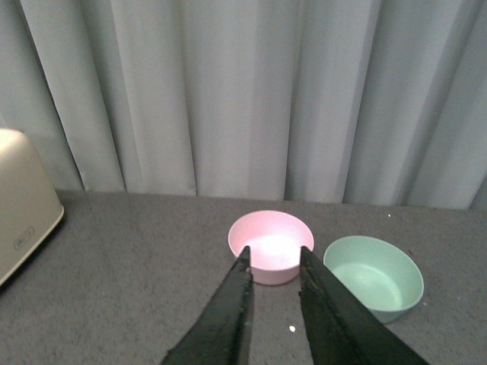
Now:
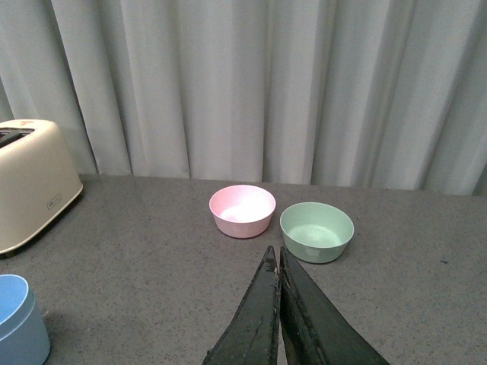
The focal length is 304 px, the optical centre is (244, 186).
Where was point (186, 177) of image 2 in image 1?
[192, 194]
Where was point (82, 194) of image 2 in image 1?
[63, 219]
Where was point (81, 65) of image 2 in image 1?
[55, 57]
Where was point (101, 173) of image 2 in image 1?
[87, 190]
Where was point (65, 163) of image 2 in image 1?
[38, 186]
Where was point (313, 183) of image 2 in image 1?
[345, 201]
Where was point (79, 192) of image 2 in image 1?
[59, 219]
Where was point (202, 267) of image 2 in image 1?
hidden
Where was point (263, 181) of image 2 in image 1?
[285, 198]
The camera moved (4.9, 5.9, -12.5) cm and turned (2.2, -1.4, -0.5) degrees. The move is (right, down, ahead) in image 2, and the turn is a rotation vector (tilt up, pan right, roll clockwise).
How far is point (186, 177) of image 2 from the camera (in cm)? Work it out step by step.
In image 1: (192, 194)
Lens distortion: small
Without the rotation = (192, 194) rotated by (-2.2, 1.4, 0.5) degrees = (199, 205)
Parallax in y = 205 - 177 = 28 px
Pixels from centre = 205 - 186 = 19 px
Depth = (focal length * move down - pixels from centre * move ahead) / parallax = (304 * 5.9 - 19 * (-12.5)) / 28 = (1793.6 - (-237.5)) / 28 = 2031.1 / 28 = 72.5 cm
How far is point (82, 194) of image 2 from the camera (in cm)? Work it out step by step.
In image 1: (63, 219)
Lens distortion: small
Without the rotation = (63, 219) rotated by (-2.2, 1.4, 0.5) degrees = (72, 229)
Parallax in y = 229 - 194 = 35 px
Pixels from centre = 229 - 186 = 43 px
Depth = (focal length * move down - pixels from centre * move ahead) / parallax = (304 * 5.9 - 43 * (-12.5)) / 35 = (1793.6 - (-537.5)) / 35 = 2331.1 / 35 = 66.6 cm
